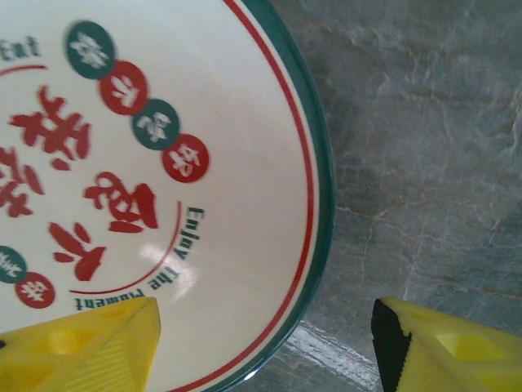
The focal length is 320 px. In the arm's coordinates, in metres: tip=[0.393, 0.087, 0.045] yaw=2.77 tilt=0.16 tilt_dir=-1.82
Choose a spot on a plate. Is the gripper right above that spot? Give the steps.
Plate: pixel (165, 162)
Spot straight below the gripper: (262, 278)
Error right in the image ≈ -0.033 m
Error up in the image ≈ 0.040 m
Image right, in the arm's axes = (cos(yaw), sin(yaw)) = (cos(2.77), sin(2.77)) = (-0.932, 0.363)
Image up, in the arm's axes = (-sin(yaw), cos(yaw)) = (-0.363, -0.932)
Move = error right * image right + error up * image up = -0.033 * (-0.932, 0.363) + 0.040 * (-0.363, -0.932) = (0.016, -0.049) m
New position = tip + move = (0.393, 0.087) + (0.016, -0.049) = (0.409, 0.038) m
Distance to move = sqrt(0.016^2 + (-0.049)^2) = 0.052 m
Lined up (within 0.02 m)? 0.052 >= 0.02, so no
